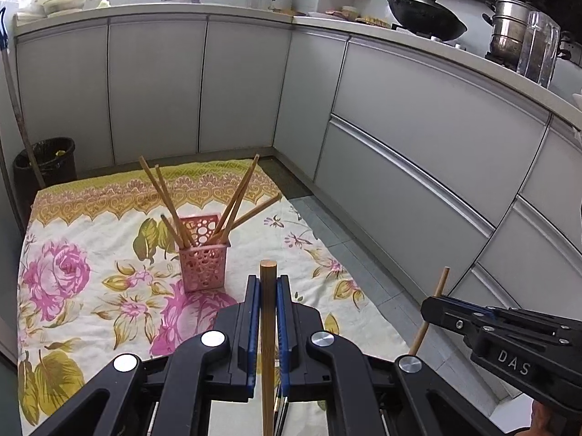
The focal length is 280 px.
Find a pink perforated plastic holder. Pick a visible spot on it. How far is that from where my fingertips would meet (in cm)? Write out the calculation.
Where the fingertips would meet: pixel (269, 289), depth ≈ 13.1 cm
Pink perforated plastic holder: pixel (205, 262), depth ≈ 40.8 cm
Forward = object depth − fingertip depth = 40.8 − 13.1 = 27.7 cm
Right of the fingertips ≈ -9.6 cm
Down from the fingertips ≈ 3.5 cm
Total distance = √(forward² + right² + down²) = √(27.7² + (-9.6)² + 3.5²) = 29.5 cm
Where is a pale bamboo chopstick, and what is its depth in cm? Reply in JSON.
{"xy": [269, 268], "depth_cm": 12.4}
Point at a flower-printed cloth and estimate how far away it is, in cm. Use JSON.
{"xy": [101, 286], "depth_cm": 39.8}
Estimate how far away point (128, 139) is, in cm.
109.2
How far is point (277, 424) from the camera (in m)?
0.282
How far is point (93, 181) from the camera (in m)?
0.602
